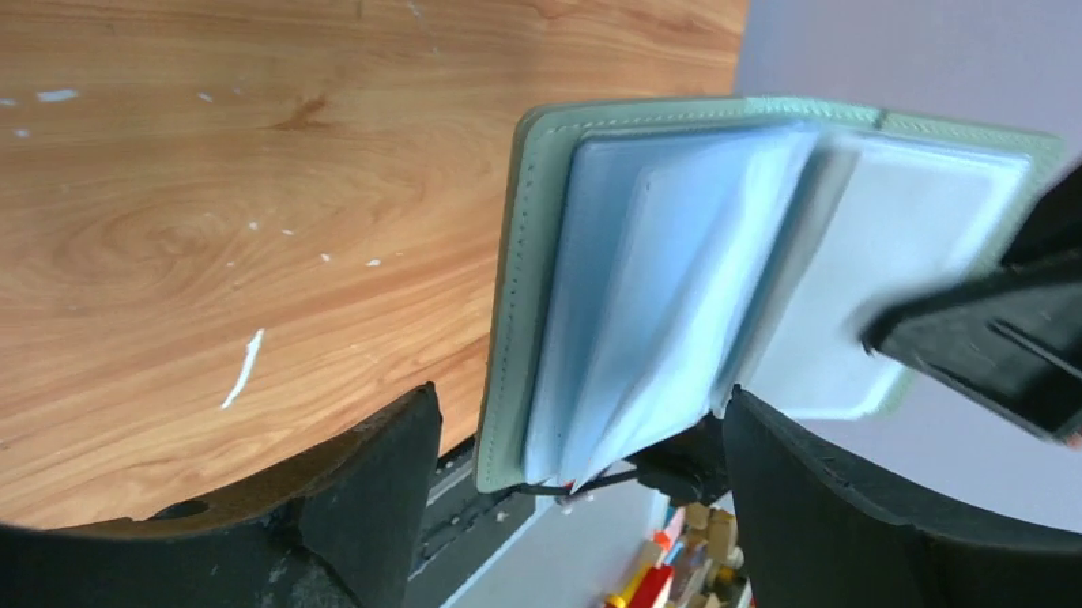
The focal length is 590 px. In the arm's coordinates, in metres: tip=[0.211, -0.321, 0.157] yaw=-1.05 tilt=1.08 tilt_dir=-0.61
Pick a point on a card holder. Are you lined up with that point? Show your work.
Card holder: pixel (653, 272)
Going straight down, the gripper lands at: (578, 399)
Gap right in the picture ≈ 0.012 m
Gap up in the picture ≈ 0.033 m
Picture right, in the arm's axes = (cos(yaw), sin(yaw)) = (cos(-1.05), sin(-1.05)) = (0.498, -0.867)
Picture up, in the arm's axes = (-sin(yaw), cos(yaw)) = (0.867, 0.498)
Move = gap right × picture right + gap up × picture up = 0.012 × (0.498, -0.867) + 0.033 × (0.867, 0.498) = (0.035, 0.006) m
Goal = tip + move = (0.211, -0.321) + (0.035, 0.006) = (0.246, -0.315) m
Distance to move = √(0.035² + 0.006²) = 0.036 m
Lined up (within 0.02 m)? 0.036 ≥ 0.02, so no
